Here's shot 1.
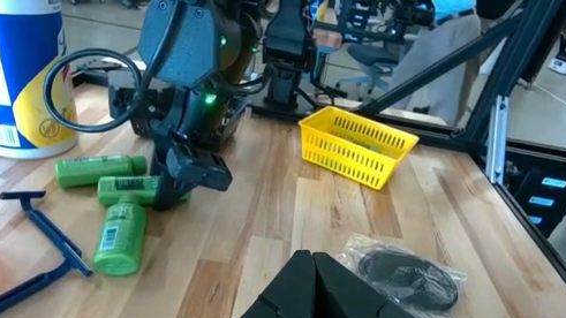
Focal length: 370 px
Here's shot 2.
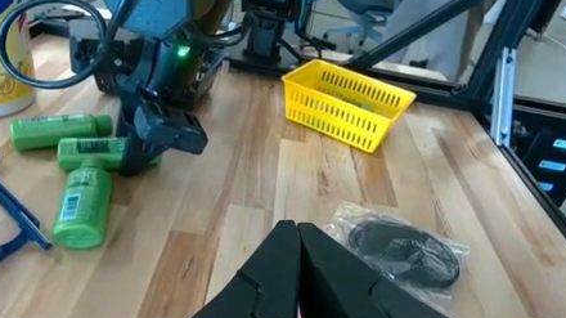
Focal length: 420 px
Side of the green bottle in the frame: left.
